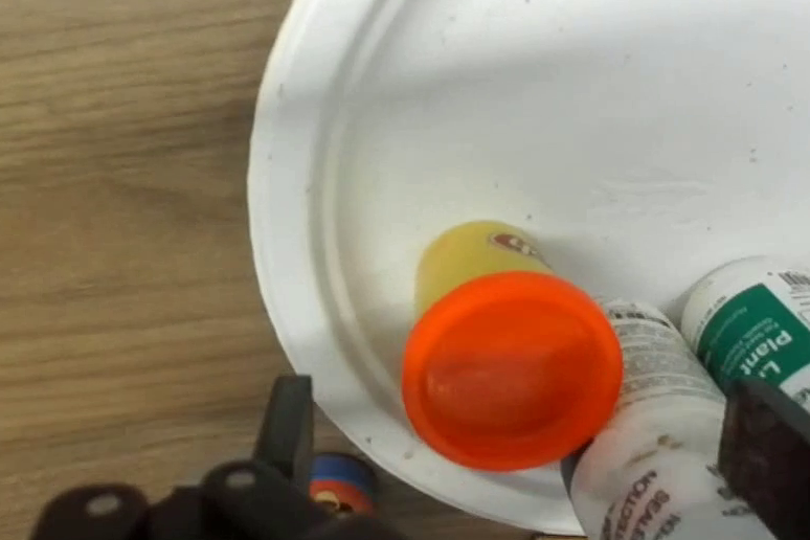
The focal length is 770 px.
Operator: depth of the white bottle at pixel 774,331
Use cm. Answer in JSON.
Robot: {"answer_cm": 19.1}
Operator: need width of the orange-red lid at pixel 514,359
Use cm. Answer in JSON.
Robot: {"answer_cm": 4.9}
